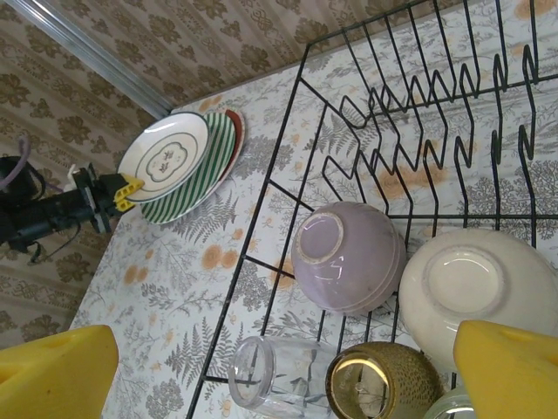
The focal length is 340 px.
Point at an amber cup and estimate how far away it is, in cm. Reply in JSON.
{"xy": [384, 381], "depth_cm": 21.1}
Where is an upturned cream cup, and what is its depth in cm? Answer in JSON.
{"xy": [466, 285], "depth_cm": 22.4}
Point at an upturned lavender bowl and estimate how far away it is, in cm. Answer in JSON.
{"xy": [348, 257], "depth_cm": 29.1}
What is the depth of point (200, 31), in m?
0.677
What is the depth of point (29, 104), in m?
0.707
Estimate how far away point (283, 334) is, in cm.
39.3
